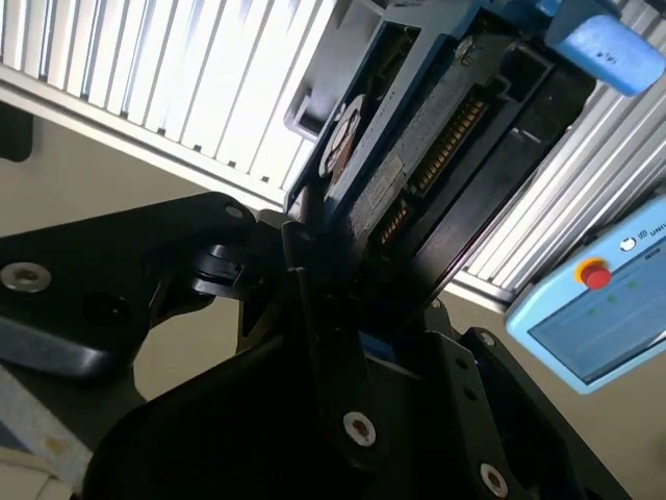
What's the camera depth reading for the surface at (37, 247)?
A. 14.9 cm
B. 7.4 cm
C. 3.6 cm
B
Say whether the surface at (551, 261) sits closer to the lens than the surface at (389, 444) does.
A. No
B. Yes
A
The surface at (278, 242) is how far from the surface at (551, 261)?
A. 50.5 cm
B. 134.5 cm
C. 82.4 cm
A
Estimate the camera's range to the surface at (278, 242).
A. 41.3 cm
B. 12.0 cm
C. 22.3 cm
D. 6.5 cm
B
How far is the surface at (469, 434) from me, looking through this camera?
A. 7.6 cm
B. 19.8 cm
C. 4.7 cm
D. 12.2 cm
A
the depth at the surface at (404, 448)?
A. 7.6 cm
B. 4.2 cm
A
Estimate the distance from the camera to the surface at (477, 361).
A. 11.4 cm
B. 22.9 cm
A
